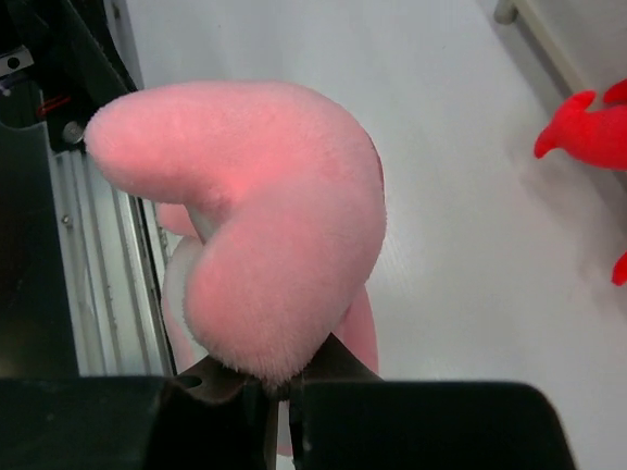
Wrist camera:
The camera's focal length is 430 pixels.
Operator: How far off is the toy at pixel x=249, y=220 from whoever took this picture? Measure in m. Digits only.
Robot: 0.095
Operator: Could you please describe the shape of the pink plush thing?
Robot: It has a thick, curved shape with rounded ends, bending over like a hook.
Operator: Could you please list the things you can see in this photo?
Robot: I can see a pink plush object held in a black gripper, red items at the right edge, a pale flat surface, and some metal and black machinery on the left.
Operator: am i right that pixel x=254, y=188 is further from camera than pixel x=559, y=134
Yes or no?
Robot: No
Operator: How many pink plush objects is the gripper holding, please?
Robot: Just one.
